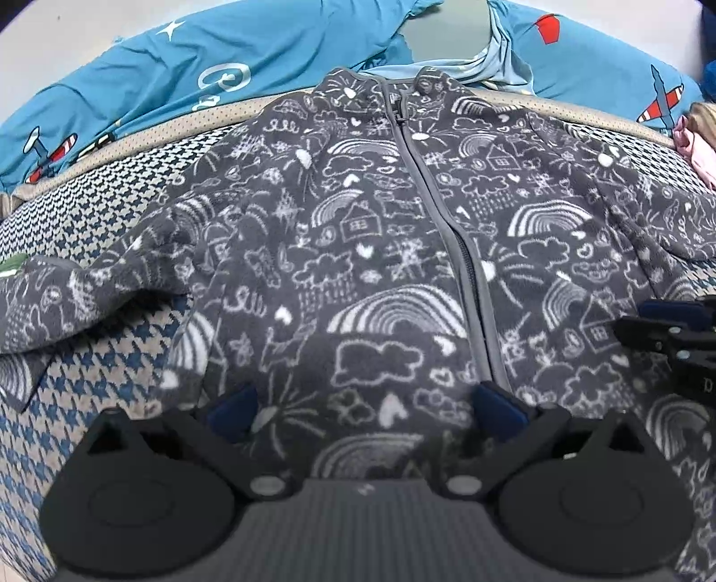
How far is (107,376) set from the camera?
166 millimetres

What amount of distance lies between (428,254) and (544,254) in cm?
8.8

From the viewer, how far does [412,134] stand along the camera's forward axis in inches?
11.40

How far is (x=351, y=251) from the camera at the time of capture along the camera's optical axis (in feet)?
0.672

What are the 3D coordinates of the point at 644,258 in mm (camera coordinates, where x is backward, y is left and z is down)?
(-180, -205, -38)

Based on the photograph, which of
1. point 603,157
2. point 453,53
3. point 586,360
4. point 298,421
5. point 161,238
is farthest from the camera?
point 453,53

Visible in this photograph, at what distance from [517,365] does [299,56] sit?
0.427m

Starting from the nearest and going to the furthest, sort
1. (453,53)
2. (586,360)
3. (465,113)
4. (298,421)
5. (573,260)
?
(298,421)
(586,360)
(573,260)
(465,113)
(453,53)

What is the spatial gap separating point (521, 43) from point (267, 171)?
0.429m

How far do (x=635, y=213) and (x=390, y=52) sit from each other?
34.7cm

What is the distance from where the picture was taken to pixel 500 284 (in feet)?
0.563

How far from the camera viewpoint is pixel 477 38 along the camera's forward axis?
0.326 metres

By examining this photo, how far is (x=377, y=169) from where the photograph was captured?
25.5cm

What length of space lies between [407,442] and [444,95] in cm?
35.6

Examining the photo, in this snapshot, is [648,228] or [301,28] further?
[301,28]

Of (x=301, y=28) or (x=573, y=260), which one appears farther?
(x=301, y=28)

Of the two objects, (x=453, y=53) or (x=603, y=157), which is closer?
(x=603, y=157)

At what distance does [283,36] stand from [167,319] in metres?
0.380

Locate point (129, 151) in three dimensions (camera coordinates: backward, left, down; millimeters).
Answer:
(-347, 335, -223)

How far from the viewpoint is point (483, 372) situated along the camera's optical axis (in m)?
0.144

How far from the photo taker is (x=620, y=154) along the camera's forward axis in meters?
0.251

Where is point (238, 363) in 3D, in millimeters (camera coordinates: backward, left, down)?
(-152, 61, 26)

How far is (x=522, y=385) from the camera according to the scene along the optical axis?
0.143 metres
